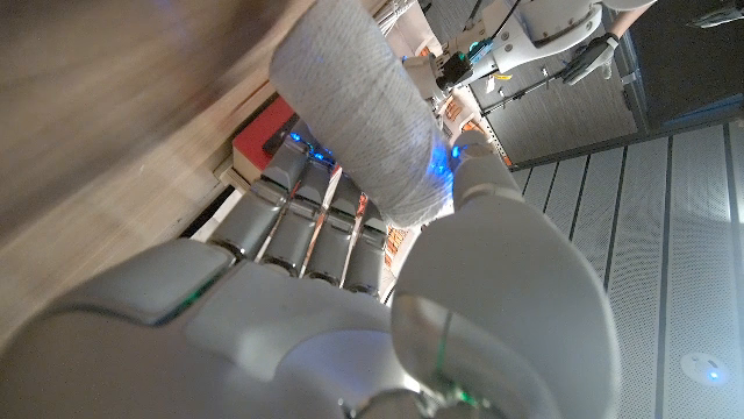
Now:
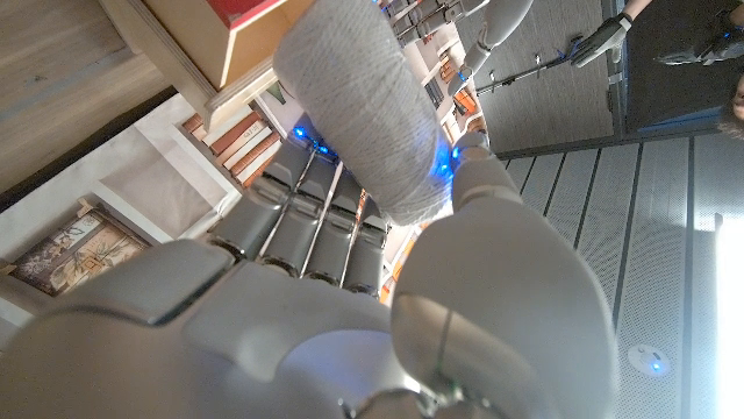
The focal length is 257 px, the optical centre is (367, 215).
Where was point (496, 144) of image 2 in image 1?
[515, 153]
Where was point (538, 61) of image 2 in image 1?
[546, 73]
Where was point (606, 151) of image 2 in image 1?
[632, 149]
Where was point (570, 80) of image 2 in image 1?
[581, 87]
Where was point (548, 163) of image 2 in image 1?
[572, 167]
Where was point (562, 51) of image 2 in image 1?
[567, 61]
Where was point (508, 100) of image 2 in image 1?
[521, 112]
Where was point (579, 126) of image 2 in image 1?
[599, 127]
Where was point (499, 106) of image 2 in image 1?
[512, 118]
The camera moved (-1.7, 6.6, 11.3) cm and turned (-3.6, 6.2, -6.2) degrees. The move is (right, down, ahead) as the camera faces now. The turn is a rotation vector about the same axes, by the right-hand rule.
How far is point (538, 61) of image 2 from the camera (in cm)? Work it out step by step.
Match in image 1: (546, 73)
Lens distortion: small, but non-square pixels can throw off triangulation
Estimated depth ≈ 171.1 cm
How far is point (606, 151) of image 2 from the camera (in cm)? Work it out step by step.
Match in image 1: (632, 149)
Lens distortion: small
Without the rotation = (632, 149) rotated by (3.6, -6.2, 6.2) degrees = (589, 164)
Parallax in x = 589 − 606 = -17 px
Pixels from centre = 589 − 367 = 222 px
Depth = (focal length × move right − pixels from centre × move ahead) ÷ parallax = (257 × (-1.7) − 222 × 11.3) ÷ (-17) = (-436.9 − 2508.6) ÷ (-17) = -2945.5 ÷ (-17) = 173.3 cm
